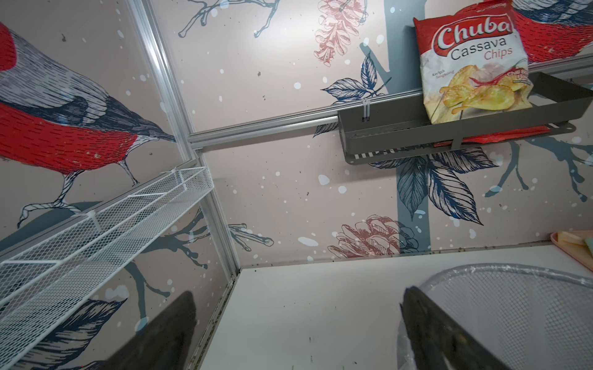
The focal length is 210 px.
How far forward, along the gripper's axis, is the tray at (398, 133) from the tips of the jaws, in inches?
Looks like 12.2 in.

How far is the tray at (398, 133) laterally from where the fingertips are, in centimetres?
18.7 cm right, more or less.

